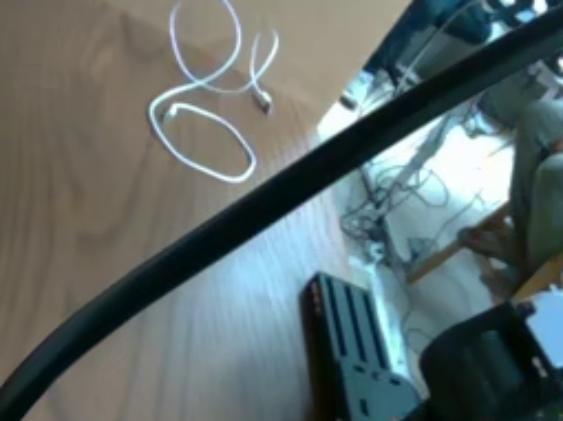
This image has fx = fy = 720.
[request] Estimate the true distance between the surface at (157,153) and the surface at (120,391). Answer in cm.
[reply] ~27.2 cm
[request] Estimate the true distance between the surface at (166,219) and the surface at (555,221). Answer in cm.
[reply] ~157.1 cm
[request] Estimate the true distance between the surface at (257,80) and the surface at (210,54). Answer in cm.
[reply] ~6.7 cm
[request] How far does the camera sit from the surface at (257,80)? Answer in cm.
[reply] ~90.0 cm
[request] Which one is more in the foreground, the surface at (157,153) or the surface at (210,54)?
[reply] The surface at (157,153)
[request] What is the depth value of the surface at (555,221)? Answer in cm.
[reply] ~192.9 cm
